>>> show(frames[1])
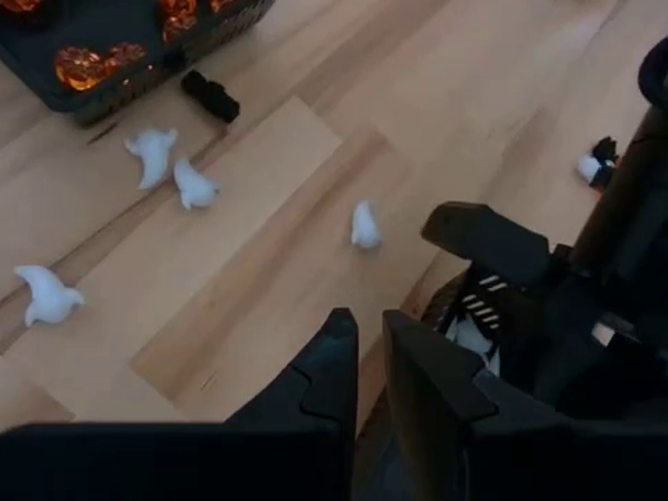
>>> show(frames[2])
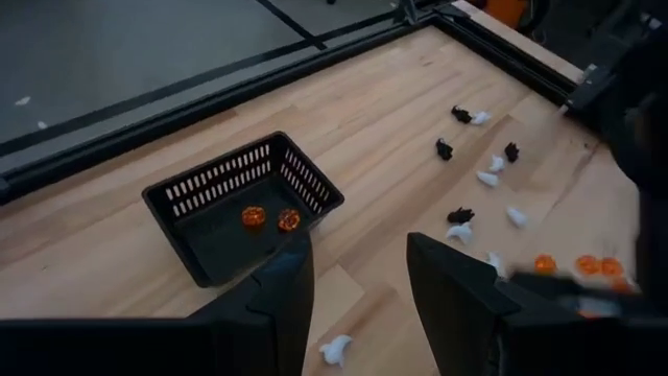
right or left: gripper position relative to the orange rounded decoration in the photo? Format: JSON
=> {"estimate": "left"}
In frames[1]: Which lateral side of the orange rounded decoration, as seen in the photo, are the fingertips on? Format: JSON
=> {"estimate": "right"}
